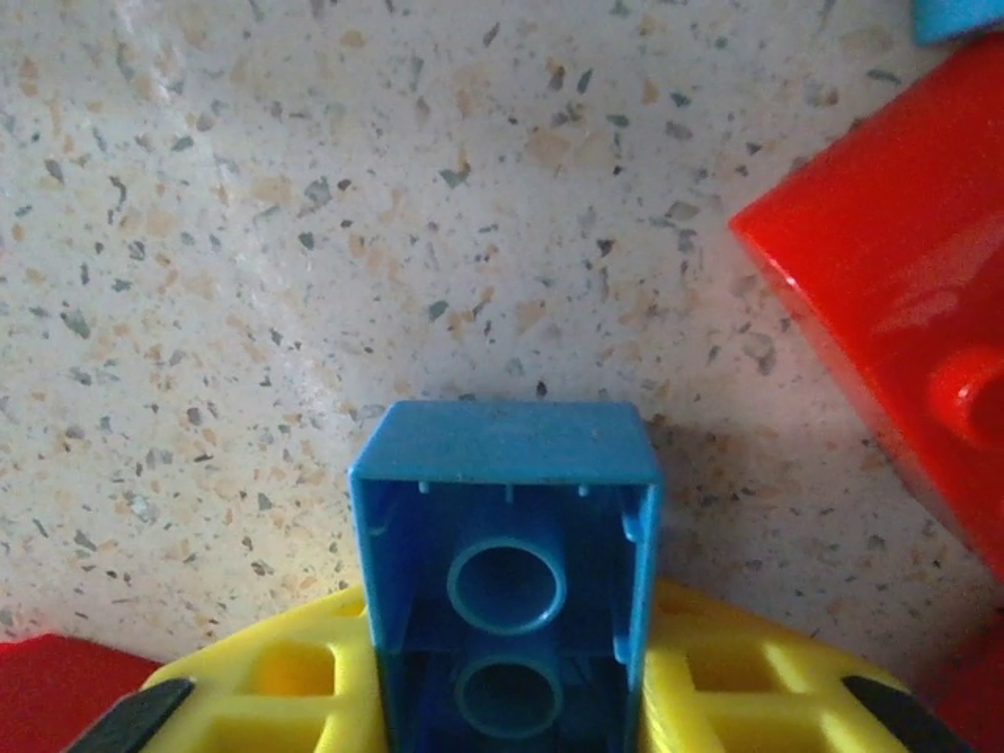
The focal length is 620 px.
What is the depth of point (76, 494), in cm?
9.7
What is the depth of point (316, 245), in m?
0.08
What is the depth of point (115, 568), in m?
0.10
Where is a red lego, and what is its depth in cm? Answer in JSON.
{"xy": [880, 242], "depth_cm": 5.9}
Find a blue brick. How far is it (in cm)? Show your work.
Location: (507, 516)
Endpoints: (364, 577), (651, 577)
Apparent span = 651 - 364 = 287 px
True span ≈ 3.0 cm
Distance = focal length * true span / apparent span = 620 * 3.0 / 287 = 6.5 cm
